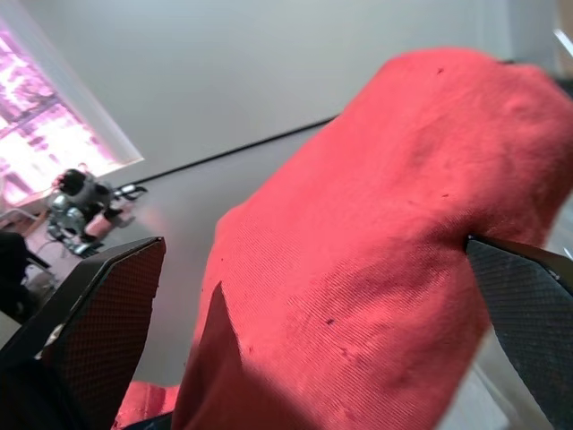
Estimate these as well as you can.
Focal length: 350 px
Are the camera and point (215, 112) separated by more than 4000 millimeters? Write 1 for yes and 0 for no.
0

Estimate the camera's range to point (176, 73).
I'd say 191.1 centimeters.

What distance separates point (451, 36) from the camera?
Around 141.7 centimeters.

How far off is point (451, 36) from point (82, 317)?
My estimate is 170.0 centimeters.

